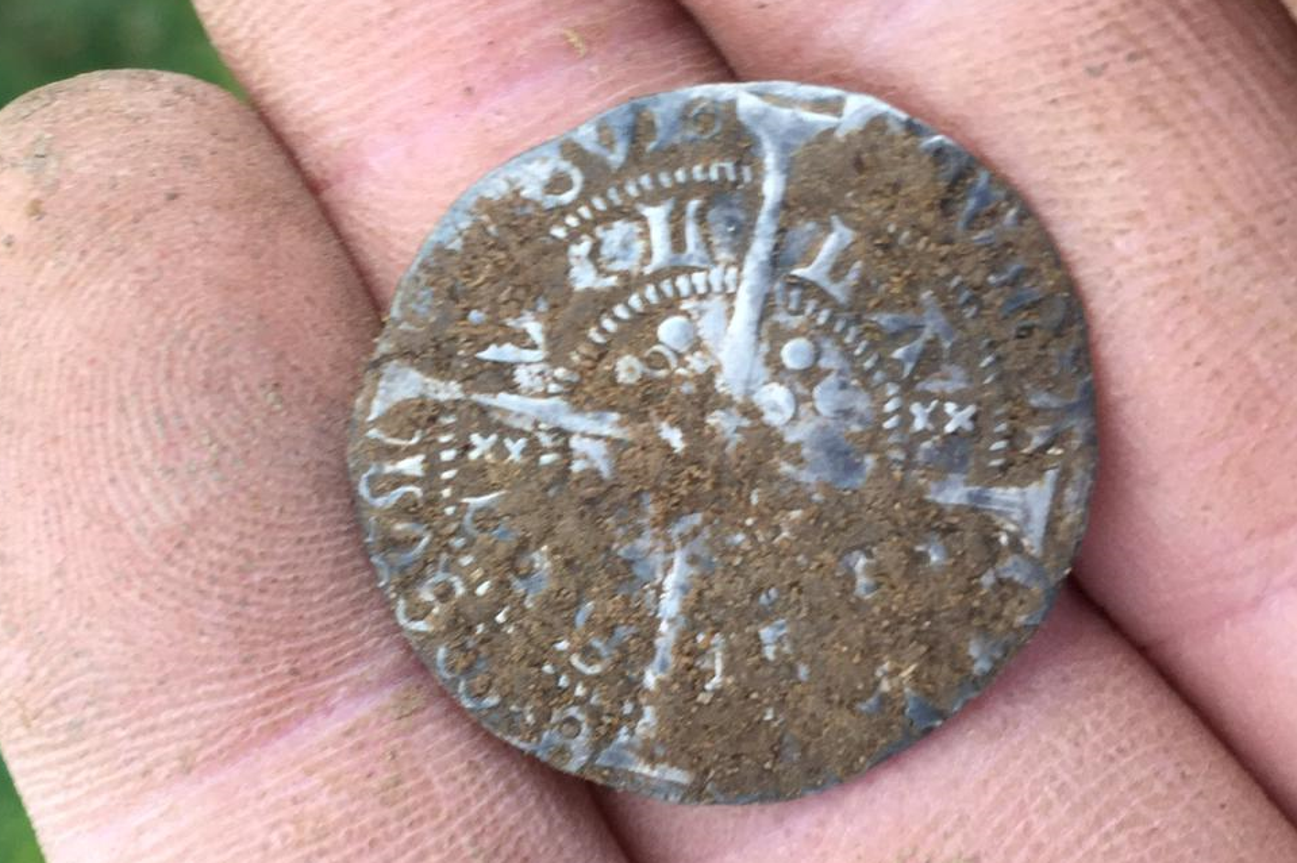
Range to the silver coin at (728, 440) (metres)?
0.06
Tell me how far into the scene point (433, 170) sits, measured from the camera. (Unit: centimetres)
7
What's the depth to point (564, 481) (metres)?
0.06
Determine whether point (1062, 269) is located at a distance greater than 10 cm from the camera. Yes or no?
No
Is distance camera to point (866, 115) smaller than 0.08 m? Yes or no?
Yes
